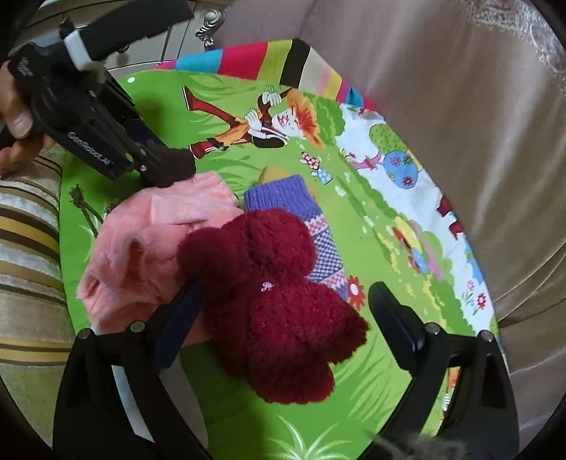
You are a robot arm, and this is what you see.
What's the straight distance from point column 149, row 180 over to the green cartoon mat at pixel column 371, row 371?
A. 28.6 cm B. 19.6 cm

A. 28.6 cm

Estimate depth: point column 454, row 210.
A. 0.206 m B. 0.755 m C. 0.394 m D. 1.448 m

C. 0.394 m

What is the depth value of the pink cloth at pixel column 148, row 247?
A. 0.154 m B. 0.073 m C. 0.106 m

C. 0.106 m

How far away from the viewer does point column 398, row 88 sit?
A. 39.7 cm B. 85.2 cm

A. 39.7 cm

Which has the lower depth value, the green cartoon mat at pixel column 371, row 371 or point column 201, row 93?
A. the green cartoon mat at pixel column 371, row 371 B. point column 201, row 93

A. the green cartoon mat at pixel column 371, row 371

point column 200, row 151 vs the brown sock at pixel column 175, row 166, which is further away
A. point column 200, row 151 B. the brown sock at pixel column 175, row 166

A. point column 200, row 151

